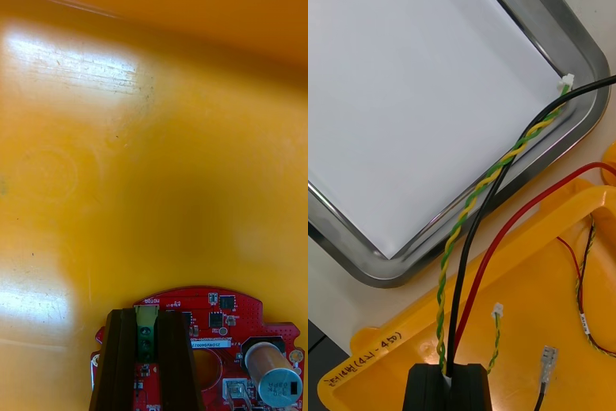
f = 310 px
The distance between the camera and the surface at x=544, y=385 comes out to 322 mm.
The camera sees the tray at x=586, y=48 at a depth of 214 mm.
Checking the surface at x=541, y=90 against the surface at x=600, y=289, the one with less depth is the surface at x=541, y=90.
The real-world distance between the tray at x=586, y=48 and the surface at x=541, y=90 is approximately 44 mm.
